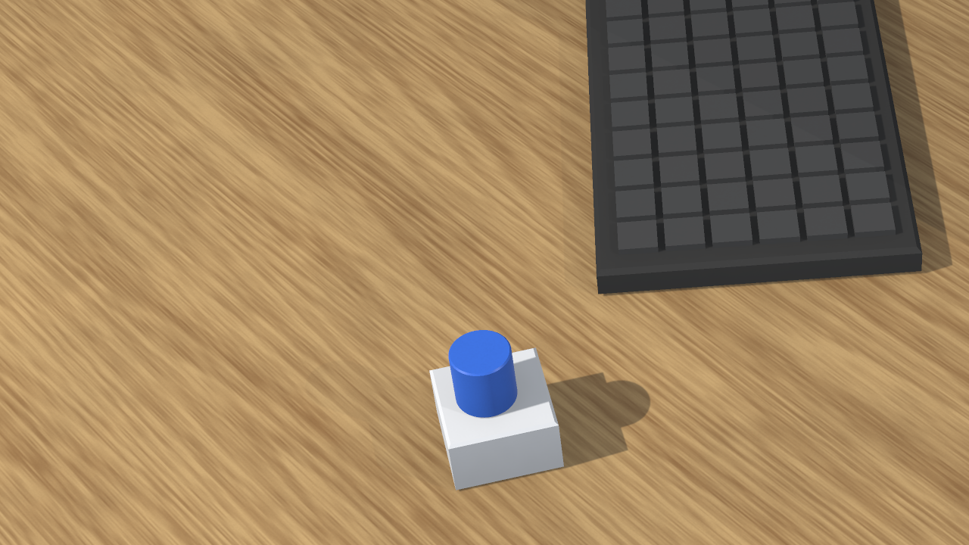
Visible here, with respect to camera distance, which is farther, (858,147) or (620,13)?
(620,13)

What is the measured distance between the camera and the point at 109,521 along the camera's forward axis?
84.9cm

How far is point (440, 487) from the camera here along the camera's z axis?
84.3cm

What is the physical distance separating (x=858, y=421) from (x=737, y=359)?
0.183ft

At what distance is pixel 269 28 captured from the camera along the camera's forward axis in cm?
105.9

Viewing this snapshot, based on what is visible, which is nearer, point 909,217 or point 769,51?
point 909,217

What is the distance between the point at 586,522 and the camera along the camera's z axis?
82.4 centimetres

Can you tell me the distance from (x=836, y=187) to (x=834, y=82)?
6.8cm

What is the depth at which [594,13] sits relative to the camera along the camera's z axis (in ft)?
3.34

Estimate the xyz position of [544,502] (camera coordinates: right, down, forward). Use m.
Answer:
(0.022, 0.086, 0.833)

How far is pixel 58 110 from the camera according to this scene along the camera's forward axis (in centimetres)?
103.1

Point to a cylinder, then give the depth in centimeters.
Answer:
(483,373), 81.5 centimeters

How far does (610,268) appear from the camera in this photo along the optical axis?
35.34 inches

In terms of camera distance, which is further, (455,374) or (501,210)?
(501,210)

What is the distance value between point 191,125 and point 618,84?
0.20m

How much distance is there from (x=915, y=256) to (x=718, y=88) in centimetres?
12.7

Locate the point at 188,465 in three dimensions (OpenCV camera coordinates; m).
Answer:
(-0.115, 0.075, 0.865)

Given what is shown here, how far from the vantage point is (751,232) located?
2.950ft
